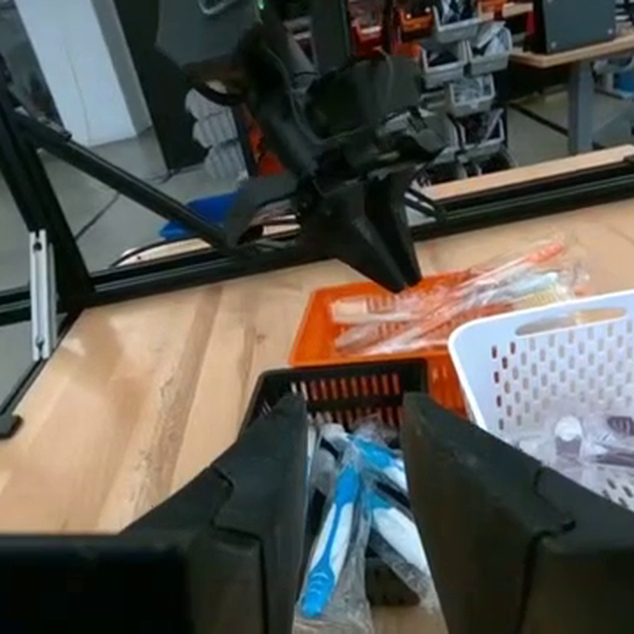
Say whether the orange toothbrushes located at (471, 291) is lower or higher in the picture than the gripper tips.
higher

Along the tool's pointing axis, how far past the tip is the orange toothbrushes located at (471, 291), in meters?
roughly 0.297 m

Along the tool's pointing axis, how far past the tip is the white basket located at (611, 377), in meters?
roughly 0.207 m

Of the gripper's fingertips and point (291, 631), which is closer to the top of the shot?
the gripper's fingertips

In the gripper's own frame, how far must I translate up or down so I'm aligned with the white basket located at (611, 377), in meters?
down: 0.095 m

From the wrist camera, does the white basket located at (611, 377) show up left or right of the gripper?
right

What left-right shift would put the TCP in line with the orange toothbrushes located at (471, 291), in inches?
right: 4.5 in

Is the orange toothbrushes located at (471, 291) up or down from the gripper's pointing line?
down

